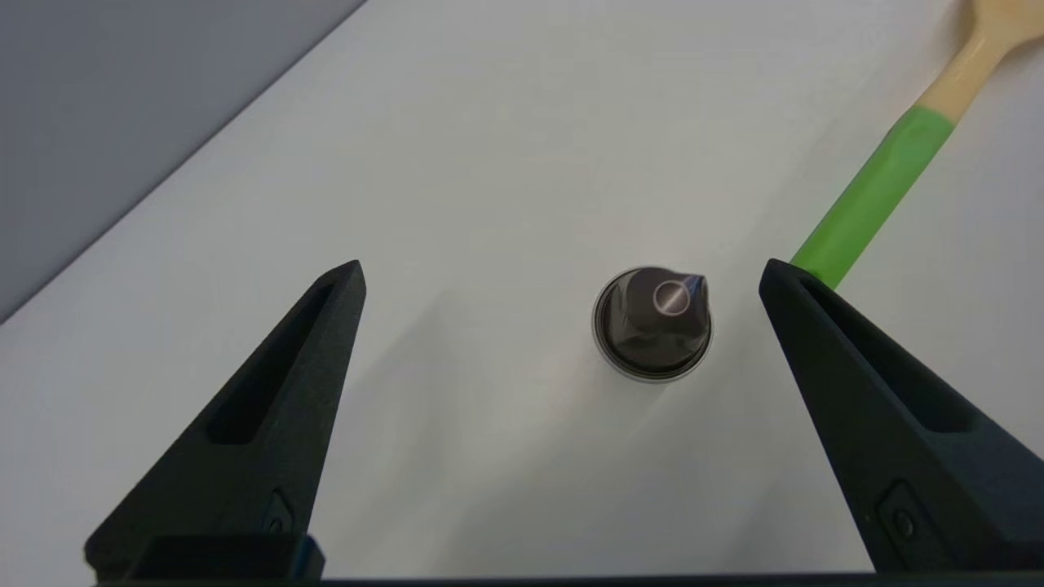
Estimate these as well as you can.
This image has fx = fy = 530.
How far should the jaws open to grab the coffee capsule? -> 37 mm
How far does the camera sit from the coffee capsule? -> 141 mm
